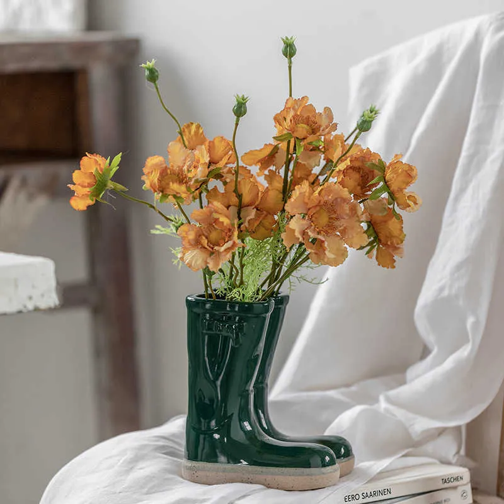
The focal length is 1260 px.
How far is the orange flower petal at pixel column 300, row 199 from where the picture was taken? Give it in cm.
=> 111.2
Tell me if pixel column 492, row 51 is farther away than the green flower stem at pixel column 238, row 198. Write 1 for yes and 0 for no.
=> 1
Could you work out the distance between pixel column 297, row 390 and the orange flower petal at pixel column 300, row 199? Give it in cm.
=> 43.3
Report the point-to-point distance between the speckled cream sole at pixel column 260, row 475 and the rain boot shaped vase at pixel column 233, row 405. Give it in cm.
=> 7.0
